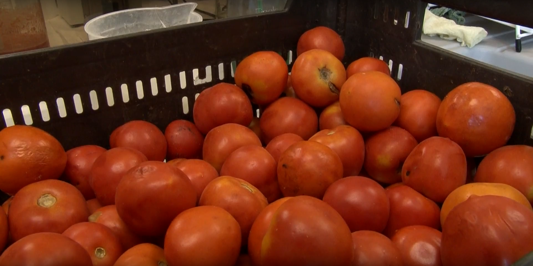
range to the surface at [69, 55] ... 68.7 centimetres
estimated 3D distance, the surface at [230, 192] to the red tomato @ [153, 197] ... 7.7 centimetres
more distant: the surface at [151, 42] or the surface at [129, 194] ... The surface at [151, 42]
